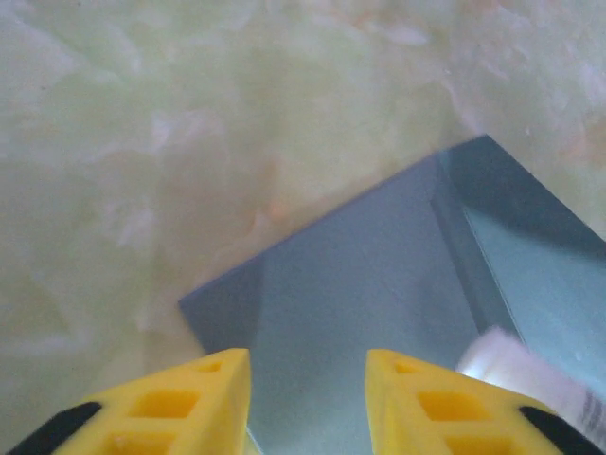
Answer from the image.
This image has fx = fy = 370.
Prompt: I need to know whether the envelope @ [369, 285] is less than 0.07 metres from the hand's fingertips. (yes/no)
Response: Yes.

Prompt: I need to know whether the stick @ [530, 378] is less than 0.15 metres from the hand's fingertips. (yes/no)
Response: Yes.

